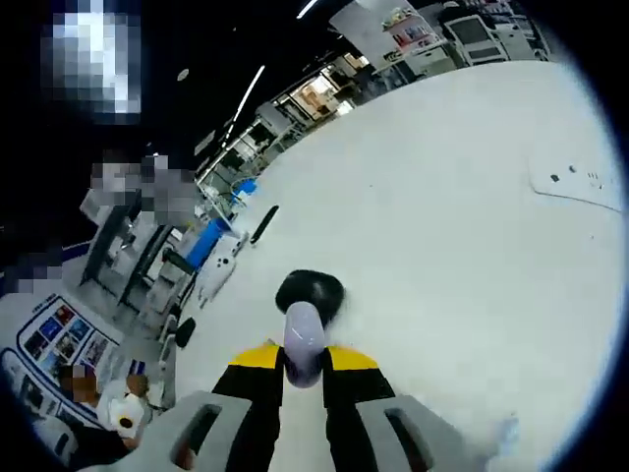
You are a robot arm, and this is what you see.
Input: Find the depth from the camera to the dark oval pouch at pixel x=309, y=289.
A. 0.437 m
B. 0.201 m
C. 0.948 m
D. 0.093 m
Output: B.
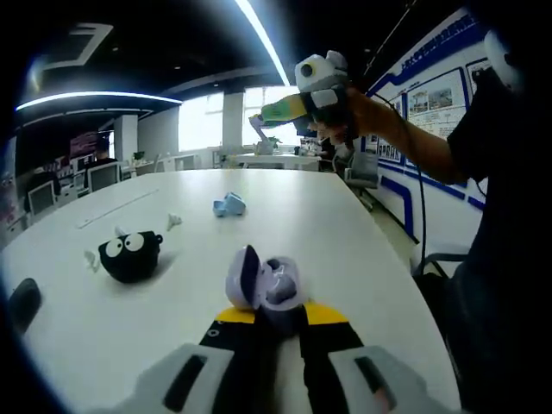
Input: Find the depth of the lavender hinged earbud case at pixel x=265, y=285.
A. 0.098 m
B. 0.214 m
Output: A.
